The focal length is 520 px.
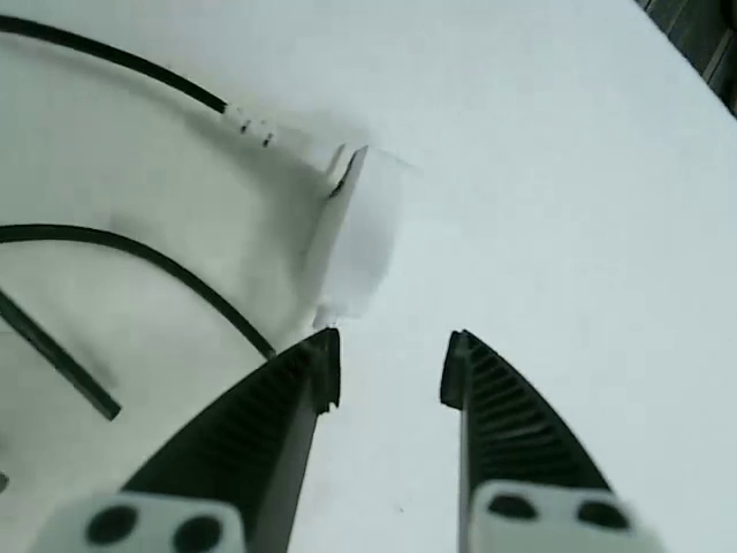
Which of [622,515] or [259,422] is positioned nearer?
[622,515]

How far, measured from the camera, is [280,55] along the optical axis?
18.0 cm

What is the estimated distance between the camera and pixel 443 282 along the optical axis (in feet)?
0.651

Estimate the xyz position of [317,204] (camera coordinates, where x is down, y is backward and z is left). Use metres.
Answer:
(-0.023, -0.184, 0.016)

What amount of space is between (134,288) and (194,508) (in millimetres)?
106

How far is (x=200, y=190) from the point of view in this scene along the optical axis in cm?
17.2

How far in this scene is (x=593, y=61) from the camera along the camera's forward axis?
0.220 m

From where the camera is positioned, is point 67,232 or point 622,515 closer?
point 622,515

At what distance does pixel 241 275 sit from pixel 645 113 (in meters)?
0.186

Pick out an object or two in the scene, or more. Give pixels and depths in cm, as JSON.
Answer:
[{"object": "white block", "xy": [356, 230], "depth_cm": 16.2}]

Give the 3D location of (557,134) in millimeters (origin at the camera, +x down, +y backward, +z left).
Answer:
(-55, -214, -80)

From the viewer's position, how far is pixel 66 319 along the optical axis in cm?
16.0

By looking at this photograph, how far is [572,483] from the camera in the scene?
83 millimetres

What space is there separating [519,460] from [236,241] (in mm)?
118

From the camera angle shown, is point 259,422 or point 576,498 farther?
point 259,422

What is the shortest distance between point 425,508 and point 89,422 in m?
0.120

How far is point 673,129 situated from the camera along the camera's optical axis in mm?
234

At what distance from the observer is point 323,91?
0.185 m
